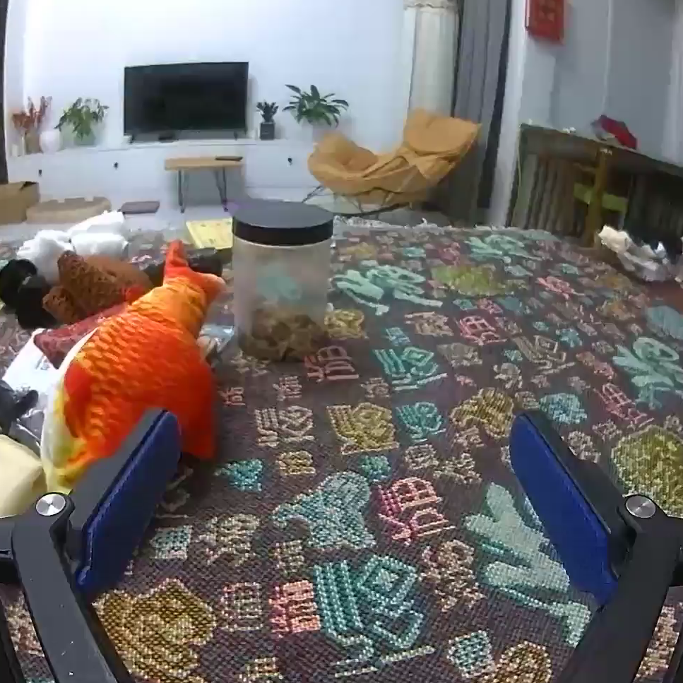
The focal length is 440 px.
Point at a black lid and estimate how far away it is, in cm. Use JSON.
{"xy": [258, 221], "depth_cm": 34.1}
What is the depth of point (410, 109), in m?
2.746
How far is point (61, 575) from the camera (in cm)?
4.6
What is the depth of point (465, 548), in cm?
20.9
